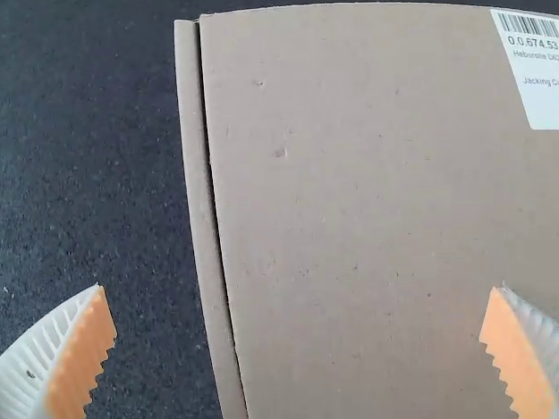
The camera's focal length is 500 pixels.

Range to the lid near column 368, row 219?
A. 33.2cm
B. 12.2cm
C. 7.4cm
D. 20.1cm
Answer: B.
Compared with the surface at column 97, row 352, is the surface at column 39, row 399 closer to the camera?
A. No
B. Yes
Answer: B.
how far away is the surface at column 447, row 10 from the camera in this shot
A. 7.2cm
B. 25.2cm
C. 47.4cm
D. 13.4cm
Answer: D.
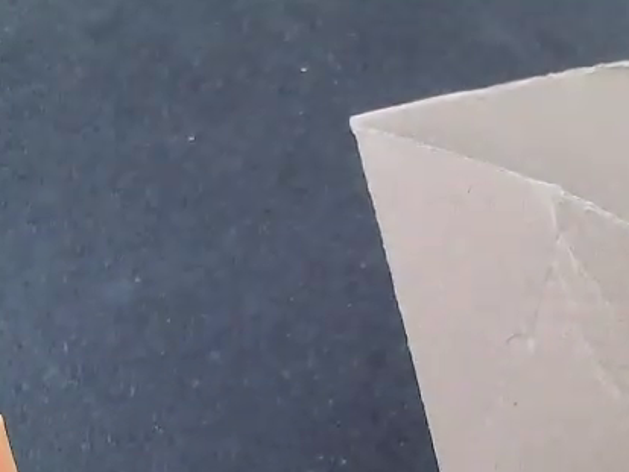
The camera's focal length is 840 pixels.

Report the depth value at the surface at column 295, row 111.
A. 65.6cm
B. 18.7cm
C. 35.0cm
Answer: C.
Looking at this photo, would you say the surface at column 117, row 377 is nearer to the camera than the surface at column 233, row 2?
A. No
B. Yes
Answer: B.
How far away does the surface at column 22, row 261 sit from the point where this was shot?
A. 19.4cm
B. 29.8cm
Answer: B.
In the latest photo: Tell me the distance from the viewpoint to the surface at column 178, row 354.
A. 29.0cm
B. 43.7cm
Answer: A.
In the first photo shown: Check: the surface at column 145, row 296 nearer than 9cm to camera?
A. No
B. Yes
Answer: A.
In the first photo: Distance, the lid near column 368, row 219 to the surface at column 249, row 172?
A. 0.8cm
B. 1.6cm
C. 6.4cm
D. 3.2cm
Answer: D.
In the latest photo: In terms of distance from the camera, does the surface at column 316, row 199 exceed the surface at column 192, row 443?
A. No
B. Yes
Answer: B.
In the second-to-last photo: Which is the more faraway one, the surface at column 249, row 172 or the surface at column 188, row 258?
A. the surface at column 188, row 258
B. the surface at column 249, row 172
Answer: A.
